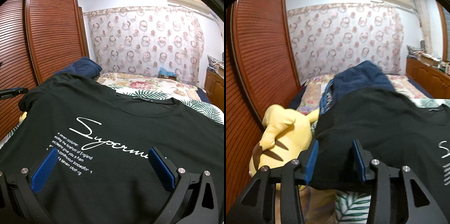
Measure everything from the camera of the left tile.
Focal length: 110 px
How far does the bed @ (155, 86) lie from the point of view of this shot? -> Its depth is about 1.103 m.
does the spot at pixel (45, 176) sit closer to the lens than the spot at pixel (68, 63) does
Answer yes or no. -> yes
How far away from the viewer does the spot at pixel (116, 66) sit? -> I'd estimate 2.040 m.
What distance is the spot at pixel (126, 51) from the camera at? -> About 1.790 m from the camera.
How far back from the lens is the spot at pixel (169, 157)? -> Close to 0.169 m.
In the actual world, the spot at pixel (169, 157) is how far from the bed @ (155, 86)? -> About 1.072 m apart.
